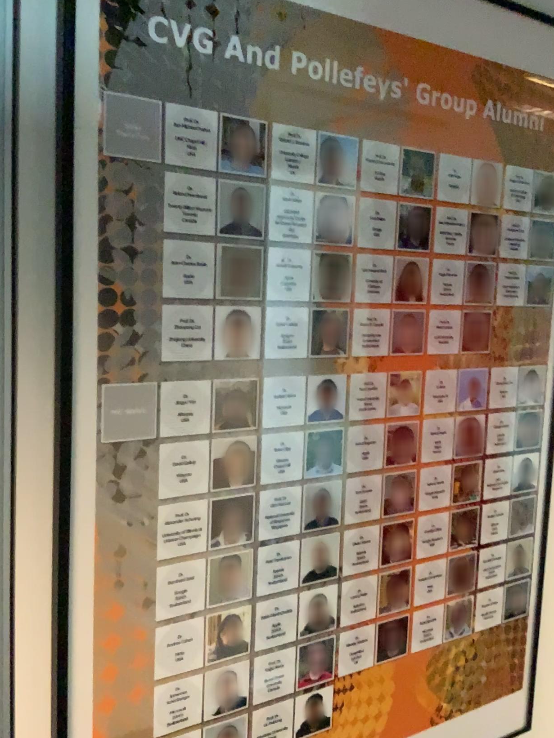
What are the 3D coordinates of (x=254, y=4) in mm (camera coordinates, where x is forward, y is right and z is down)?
(910, -29, -461)

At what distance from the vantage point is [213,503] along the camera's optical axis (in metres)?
0.96

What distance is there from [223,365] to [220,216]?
19 cm

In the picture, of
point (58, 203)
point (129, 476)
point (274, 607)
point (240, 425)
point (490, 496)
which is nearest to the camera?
point (58, 203)

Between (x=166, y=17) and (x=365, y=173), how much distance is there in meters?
0.35

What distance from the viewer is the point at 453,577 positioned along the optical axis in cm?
124

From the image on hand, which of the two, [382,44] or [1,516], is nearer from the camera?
[1,516]

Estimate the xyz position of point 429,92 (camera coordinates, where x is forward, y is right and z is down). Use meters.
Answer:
(1.09, 0.23, -0.42)

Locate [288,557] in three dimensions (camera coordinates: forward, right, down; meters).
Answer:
(1.04, 0.02, 0.27)

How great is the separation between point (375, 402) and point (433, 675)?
51 centimetres

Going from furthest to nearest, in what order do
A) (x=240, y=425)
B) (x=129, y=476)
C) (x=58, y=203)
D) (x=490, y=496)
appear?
1. (x=490, y=496)
2. (x=240, y=425)
3. (x=129, y=476)
4. (x=58, y=203)

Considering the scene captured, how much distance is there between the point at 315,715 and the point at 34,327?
28.3 inches

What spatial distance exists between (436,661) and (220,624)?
456 millimetres

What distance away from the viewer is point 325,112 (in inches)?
38.9

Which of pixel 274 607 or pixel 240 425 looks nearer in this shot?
pixel 240 425

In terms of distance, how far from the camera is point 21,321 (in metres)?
0.82

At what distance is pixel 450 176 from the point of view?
113 cm

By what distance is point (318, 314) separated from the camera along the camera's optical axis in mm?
1021

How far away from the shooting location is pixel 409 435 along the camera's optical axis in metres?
1.14

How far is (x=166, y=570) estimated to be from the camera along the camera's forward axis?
93cm

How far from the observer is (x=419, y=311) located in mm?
1124

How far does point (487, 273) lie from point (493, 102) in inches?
10.9
